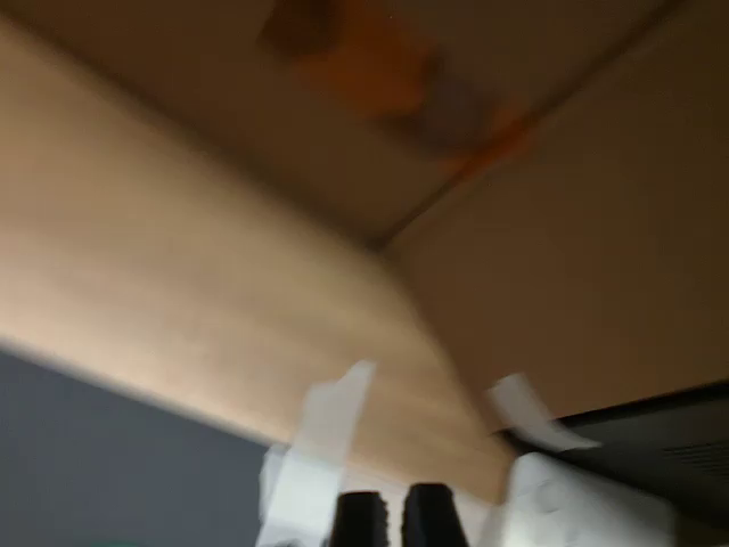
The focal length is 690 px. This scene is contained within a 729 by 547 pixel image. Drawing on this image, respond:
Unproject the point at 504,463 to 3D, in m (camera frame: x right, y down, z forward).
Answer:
(0.076, 0.104, 0.385)

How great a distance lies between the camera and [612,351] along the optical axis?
28.8 centimetres

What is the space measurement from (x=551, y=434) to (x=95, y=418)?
0.721 ft

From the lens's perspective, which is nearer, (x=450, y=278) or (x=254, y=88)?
(x=254, y=88)

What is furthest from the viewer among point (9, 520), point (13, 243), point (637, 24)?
point (13, 243)

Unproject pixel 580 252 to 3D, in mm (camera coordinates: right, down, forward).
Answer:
(86, -9, 280)

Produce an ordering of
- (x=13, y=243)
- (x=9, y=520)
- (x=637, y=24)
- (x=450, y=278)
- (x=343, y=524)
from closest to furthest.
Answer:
1. (x=343, y=524)
2. (x=637, y=24)
3. (x=9, y=520)
4. (x=13, y=243)
5. (x=450, y=278)

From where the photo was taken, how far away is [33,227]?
1.063 feet

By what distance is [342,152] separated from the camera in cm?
33.5

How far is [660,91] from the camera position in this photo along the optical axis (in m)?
0.23

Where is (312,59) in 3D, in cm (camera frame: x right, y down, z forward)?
(-2.2, -9.0, 29.0)

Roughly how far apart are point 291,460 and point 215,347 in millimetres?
67

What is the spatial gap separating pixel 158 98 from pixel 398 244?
146 millimetres

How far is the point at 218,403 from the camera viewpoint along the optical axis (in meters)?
0.33

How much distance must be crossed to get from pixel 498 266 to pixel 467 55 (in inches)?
4.06

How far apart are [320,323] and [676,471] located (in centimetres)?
19.2

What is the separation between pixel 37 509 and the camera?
29.1 cm

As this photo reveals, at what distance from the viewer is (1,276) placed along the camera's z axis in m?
0.31

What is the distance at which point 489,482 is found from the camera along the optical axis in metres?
0.38

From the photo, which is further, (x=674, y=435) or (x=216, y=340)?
(x=216, y=340)

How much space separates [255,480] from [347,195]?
0.15 m

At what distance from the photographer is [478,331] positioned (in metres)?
0.35

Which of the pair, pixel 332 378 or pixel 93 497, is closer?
pixel 93 497
